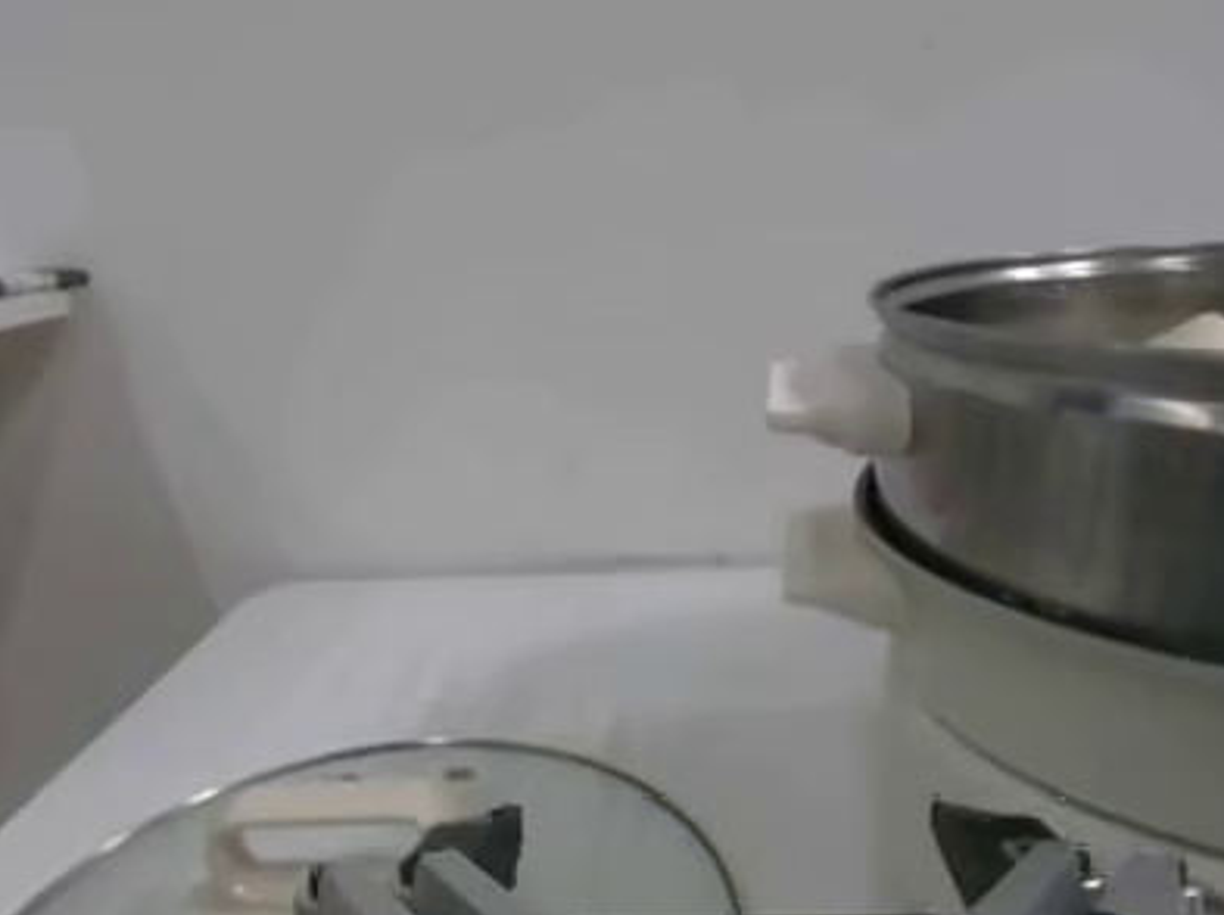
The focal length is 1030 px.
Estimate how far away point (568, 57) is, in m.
0.623
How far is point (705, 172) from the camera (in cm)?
64.3
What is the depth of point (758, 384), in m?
0.688
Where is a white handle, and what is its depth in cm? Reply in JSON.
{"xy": [836, 399], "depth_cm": 32.2}
